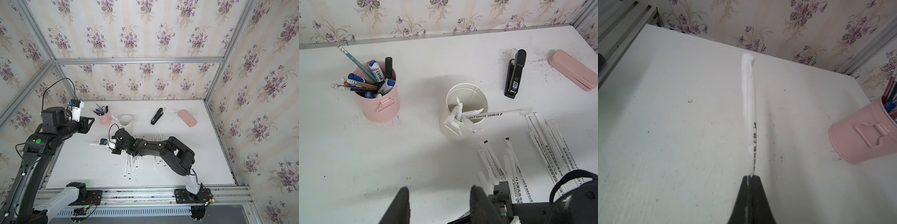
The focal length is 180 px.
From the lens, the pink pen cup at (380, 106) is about 36.9 cm away.
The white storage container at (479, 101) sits 41.1 cm from the camera.
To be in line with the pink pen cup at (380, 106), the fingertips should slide 13.3 cm left.
